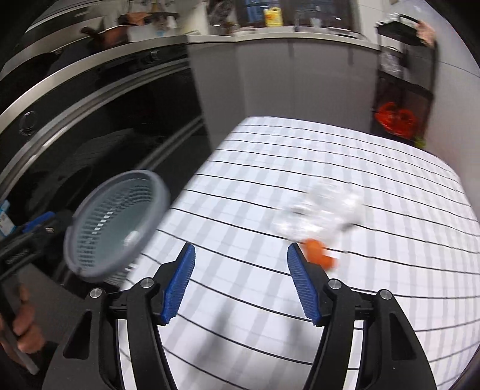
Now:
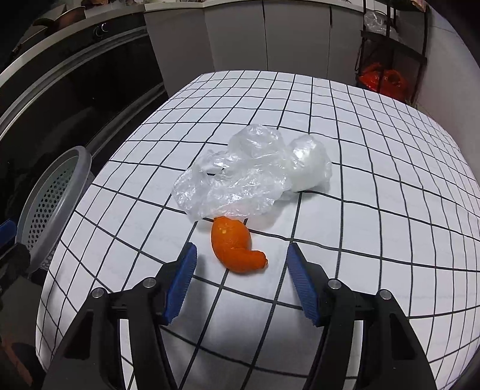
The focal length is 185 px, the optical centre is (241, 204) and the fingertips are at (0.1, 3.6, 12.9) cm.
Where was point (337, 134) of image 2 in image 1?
[365, 183]
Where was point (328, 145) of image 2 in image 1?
[360, 192]
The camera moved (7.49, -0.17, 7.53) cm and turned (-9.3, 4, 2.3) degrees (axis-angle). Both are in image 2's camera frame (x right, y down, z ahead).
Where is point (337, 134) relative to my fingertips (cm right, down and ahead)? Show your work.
Match in image 1: (365, 183)
Lens distortion: too large to triangulate
Depth by eye ≈ 19.8 cm
Right of the camera ≈ 12.1 cm
Down from the camera ≈ -8.9 cm
Offset = (right, down, depth) - fingertips = (12.1, -8.9, 19.8) - (0.1, 3.6, 12.9) = (12.0, -12.5, 6.9) cm
Would closing now pinch that exact spot? no
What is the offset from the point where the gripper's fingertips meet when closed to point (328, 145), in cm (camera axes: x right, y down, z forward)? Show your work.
Match in image 1: (360, 192)
Lens distortion: too large to triangulate
Depth by eye ≈ 18.7 cm
Right of the camera ≈ 10.0 cm
Down from the camera ≈ -6.8 cm
Offset = (right, down, depth) - fingertips = (10.0, -6.8, 18.7) - (0.1, 3.6, 12.9) = (9.9, -10.4, 5.8) cm
Would closing now pinch that exact spot? no
